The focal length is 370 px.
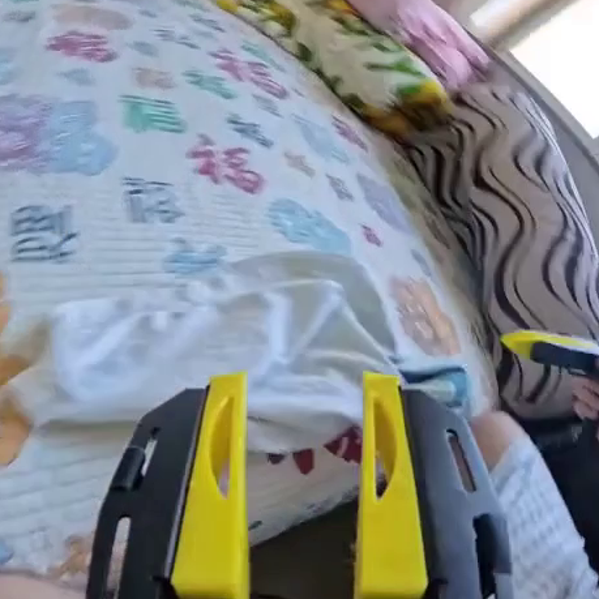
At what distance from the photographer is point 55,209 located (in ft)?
0.99

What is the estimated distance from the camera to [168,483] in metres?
0.07

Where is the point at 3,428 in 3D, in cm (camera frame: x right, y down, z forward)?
(-20.1, 7.7, 18.8)

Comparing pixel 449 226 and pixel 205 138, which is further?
pixel 449 226

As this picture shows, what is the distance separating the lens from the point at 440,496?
2.74 inches

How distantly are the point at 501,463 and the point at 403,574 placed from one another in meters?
0.48

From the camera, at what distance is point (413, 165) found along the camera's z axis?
1.16 metres

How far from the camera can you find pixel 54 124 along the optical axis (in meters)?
0.35

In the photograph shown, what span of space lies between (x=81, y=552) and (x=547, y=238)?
932mm

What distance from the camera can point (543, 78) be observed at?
4.151ft

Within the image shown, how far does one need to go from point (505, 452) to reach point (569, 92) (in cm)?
157.5

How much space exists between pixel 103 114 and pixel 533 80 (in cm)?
159.3

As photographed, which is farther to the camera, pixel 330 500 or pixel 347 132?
pixel 347 132

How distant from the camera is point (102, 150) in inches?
14.66

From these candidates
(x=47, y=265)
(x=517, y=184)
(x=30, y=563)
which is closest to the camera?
(x=30, y=563)

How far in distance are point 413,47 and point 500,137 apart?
1.704 ft

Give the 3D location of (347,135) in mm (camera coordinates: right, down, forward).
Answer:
(119, -421, 895)

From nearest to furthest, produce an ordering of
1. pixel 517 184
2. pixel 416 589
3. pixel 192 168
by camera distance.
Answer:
pixel 416 589
pixel 192 168
pixel 517 184

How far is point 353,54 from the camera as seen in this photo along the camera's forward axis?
1039mm

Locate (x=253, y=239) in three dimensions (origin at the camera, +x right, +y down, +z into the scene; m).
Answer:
(-0.054, -0.072, 0.437)

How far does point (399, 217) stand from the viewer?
0.79 metres

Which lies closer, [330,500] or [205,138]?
[330,500]

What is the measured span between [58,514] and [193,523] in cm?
19.8
